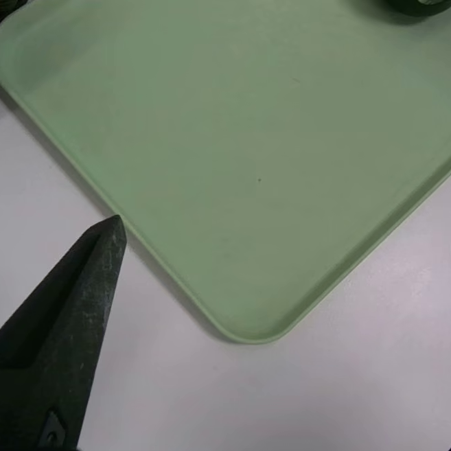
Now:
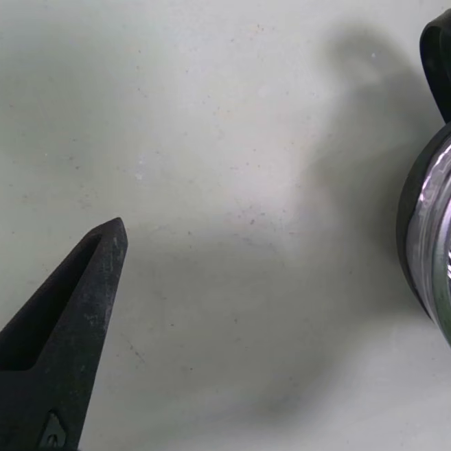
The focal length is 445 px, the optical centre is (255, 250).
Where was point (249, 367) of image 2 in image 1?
[343, 73]
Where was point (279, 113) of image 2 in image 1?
out of view
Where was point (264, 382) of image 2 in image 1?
[352, 77]
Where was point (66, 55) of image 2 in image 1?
out of view
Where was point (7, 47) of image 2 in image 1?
out of view
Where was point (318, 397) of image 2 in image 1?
[375, 78]
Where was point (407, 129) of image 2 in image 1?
out of view
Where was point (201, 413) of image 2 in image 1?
[331, 98]
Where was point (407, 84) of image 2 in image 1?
out of view
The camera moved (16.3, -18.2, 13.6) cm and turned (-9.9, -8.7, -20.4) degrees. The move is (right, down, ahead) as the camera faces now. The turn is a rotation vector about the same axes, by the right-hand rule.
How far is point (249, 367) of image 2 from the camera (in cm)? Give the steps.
Match in image 1: (343, 73)
Lens distortion: small
With the camera's turn undone = (343, 73) rotated by (9.9, 8.7, 20.4) degrees = (506, 27)
Disparity in y = 27 - 367 = -340 px
Pixels from centre = 27 - 250 = -223 px
Depth = (focal length * move down - pixels from centre * move ahead) / disparity = (445 * (-18.2) - (-223) * 13.6) / (-340) = (-8099 - (-3032.8)) / (-340) = -5066.2 / (-340) = 14.9 cm
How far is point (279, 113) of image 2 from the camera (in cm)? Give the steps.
Match in image 1: out of view, so can't triangulate
Estimated depth ≈ 14.1 cm
